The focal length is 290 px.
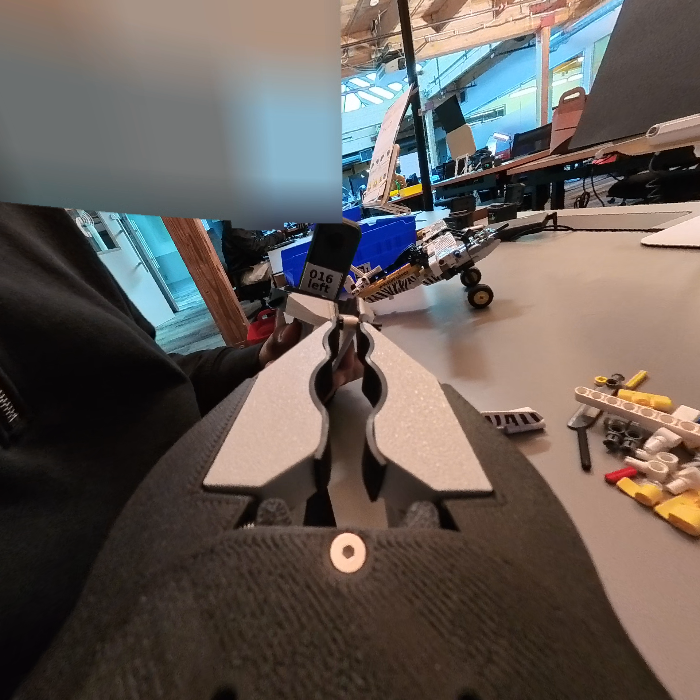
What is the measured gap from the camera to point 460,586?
0.046 metres

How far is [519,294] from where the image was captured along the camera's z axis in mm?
392

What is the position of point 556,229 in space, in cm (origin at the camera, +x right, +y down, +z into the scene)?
(42.6, -25.0, 60.7)

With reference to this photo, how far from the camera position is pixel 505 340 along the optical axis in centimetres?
30.5

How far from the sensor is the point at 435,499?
0.206 ft

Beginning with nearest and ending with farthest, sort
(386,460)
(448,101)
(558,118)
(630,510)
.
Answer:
(386,460)
(630,510)
(558,118)
(448,101)

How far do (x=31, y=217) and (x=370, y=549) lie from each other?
0.300 meters

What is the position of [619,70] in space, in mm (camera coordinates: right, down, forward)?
(377, -391, 411)

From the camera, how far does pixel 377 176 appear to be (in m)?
1.380

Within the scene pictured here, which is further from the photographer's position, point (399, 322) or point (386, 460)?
point (399, 322)

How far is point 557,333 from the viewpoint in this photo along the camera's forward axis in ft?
0.957

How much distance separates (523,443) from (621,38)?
23.81 inches

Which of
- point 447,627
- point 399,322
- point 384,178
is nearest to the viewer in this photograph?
point 447,627

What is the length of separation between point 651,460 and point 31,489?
31.3 cm

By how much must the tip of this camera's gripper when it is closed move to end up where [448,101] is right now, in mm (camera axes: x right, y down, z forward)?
(809, -2032, 2266)

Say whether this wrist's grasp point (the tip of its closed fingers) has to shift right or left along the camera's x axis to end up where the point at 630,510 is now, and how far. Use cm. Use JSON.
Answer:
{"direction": "right", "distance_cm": 13.8}

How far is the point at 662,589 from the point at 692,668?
0.94 inches

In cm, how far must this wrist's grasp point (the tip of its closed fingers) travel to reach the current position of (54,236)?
23.3

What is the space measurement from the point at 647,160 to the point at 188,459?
2248 mm

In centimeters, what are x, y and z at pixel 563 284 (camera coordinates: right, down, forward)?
(27.8, -8.5, 38.2)

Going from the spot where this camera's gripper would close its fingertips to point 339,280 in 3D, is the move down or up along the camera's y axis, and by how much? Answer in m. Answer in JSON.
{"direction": "up", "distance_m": 0.057}

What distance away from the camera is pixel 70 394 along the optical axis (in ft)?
0.590

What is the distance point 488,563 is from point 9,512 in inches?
7.86

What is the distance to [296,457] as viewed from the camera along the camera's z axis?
70 millimetres

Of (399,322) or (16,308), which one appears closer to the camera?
(16,308)

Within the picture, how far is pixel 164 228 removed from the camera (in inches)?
178.78

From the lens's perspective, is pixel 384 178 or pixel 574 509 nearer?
pixel 574 509
